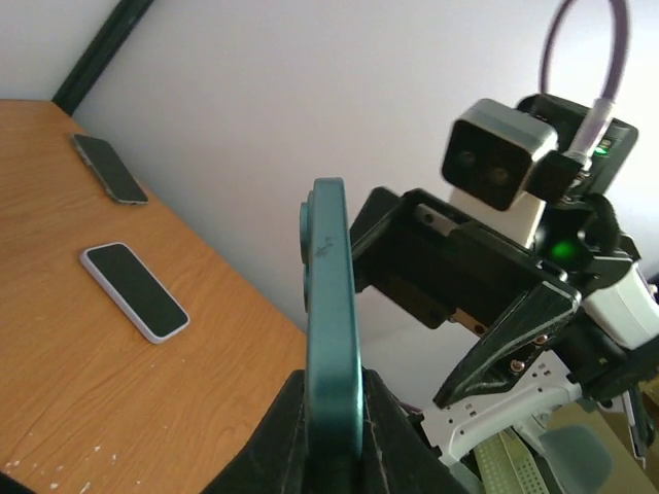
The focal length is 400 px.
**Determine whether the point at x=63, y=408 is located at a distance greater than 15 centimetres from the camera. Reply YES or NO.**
YES

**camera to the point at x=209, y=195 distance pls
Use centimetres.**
77.7 centimetres, roughly.

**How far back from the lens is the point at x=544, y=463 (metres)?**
Around 1.082 metres.

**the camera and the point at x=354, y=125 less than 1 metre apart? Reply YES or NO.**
YES

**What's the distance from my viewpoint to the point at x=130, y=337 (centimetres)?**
The camera is 47.6 centimetres from the point at x=130, y=337.

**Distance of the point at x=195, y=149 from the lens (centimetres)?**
Around 75.2 centimetres.

